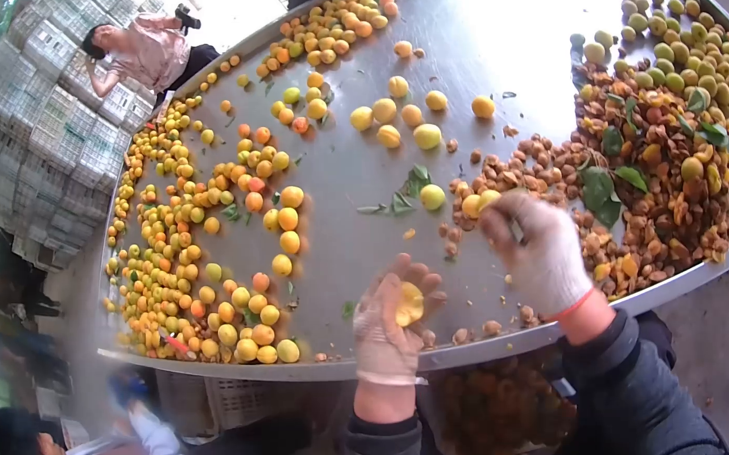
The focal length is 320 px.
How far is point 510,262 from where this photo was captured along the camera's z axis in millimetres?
255

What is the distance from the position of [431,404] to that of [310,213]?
1.470ft

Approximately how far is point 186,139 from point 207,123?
0.104 m

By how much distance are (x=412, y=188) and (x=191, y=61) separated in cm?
146.5

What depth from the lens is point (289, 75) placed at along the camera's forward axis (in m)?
0.810

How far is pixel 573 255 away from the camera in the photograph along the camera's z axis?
238 mm

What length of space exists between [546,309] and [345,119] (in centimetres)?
54.8

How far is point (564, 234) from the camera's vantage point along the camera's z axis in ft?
0.780

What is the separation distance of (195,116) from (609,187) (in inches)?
46.57

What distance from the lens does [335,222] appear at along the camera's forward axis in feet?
1.871

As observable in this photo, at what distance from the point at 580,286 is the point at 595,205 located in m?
0.210

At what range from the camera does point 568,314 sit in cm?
23.3

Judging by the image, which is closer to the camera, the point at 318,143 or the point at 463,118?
the point at 463,118

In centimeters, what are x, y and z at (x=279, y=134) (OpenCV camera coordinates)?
(-20.9, -21.9, 73.4)

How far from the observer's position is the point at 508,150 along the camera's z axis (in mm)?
464

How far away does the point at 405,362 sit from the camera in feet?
0.973

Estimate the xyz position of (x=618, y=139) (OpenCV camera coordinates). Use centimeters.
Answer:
(38.0, -13.0, 35.9)

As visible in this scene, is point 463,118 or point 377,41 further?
point 377,41

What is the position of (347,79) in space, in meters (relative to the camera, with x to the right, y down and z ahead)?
(-0.046, -0.339, 0.687)

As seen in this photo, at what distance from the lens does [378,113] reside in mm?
569
